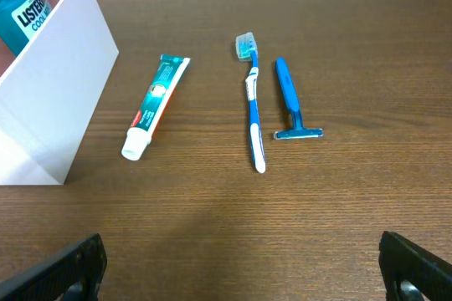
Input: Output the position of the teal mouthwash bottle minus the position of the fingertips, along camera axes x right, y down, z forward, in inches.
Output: (-6.8, -5.5, 4.7)
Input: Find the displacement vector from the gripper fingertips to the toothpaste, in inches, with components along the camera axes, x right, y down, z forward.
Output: (-2.8, -5.2, 8.5)
